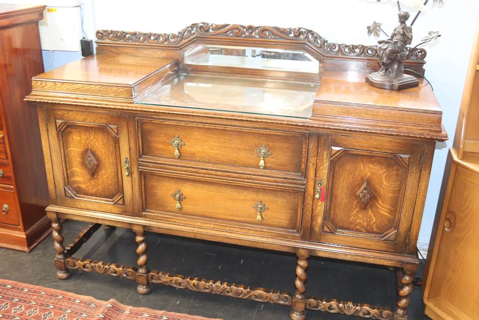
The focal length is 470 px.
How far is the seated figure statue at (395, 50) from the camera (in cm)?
199.3
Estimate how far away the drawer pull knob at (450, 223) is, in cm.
210.9
